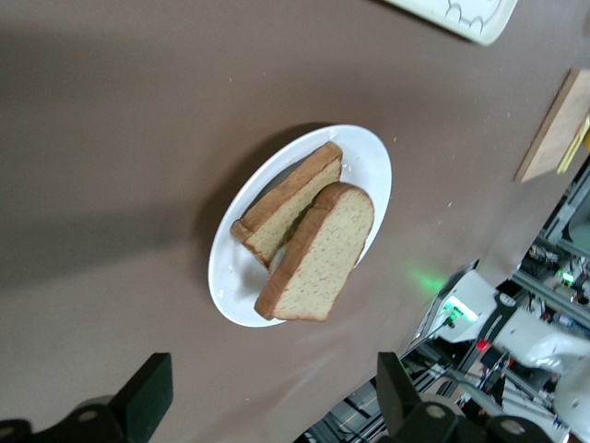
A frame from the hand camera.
Prompt: 200 millimeters forward along the gripper axis — would that still leave it short of the smaller slice at (324, 248)? Answer yes or no.
Response: No.

Prompt: 200 millimeters forward along the gripper axis — would that still leave it short of the white plate at (238, 277)? Answer yes or no.
Response: No.

Prompt: Does the direction the gripper faces take it within 27 millimeters of the white plate at (238, 277)? Answer yes or no.
Response: No.

Prompt: With depth held fixed, what translation aligns the gripper with the smaller slice at (324, 248) in mm? Tell me briefly.
Response: 35 millimeters to the right and 27 millimeters up, roughly.

